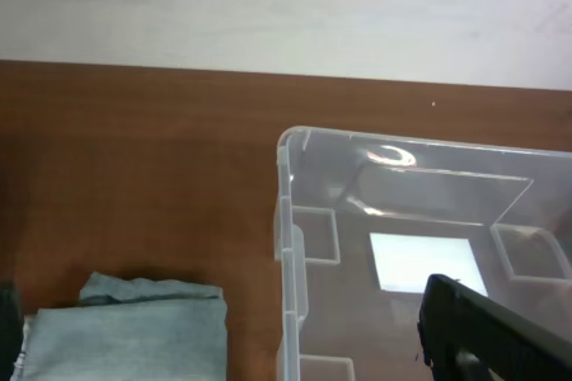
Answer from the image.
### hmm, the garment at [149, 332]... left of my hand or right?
Left

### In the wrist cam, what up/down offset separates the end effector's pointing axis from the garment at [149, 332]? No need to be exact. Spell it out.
Down: twenty-three centimetres

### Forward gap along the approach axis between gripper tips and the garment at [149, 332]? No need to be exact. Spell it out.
Nineteen centimetres

